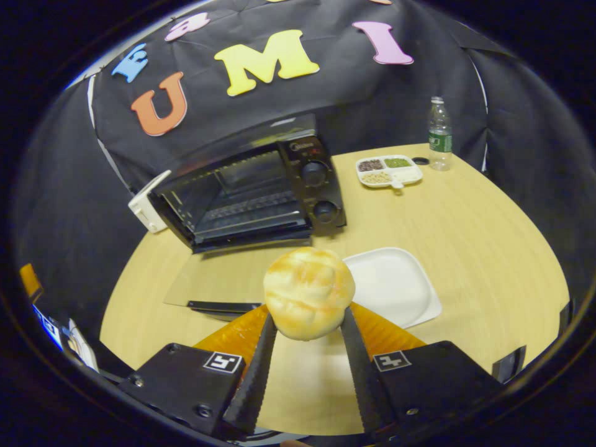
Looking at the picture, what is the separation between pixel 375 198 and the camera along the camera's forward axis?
1.309 ft

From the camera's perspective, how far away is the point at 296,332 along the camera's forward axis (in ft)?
0.355

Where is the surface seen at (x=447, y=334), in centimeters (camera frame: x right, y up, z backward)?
(18.7, -16.0, -15.8)

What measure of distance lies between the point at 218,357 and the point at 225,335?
3.0 cm

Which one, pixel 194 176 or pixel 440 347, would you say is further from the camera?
pixel 194 176

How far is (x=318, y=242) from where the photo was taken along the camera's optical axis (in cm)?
36.4

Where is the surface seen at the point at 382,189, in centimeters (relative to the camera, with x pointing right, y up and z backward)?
(18.9, 9.0, -41.6)

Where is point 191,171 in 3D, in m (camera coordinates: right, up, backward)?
(-0.180, 0.101, -0.291)

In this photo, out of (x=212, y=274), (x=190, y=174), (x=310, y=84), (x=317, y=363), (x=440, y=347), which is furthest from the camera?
(x=310, y=84)

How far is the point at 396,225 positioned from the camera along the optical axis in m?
0.329

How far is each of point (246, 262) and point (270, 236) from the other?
0.266 ft

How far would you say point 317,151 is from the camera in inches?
10.04

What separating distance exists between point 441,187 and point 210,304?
1.668 ft

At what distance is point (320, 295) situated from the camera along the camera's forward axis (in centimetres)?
11.6

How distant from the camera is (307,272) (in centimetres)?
12.5

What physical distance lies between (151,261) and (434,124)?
0.878 metres

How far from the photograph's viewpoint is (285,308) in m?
0.113

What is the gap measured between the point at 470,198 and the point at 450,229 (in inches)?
4.80

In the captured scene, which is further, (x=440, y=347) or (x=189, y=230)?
(x=189, y=230)

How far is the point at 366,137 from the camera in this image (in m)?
0.633

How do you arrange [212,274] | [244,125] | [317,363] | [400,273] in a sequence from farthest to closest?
[244,125] → [212,274] → [400,273] → [317,363]

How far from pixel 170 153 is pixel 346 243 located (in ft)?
2.659

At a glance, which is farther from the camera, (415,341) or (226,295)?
(226,295)
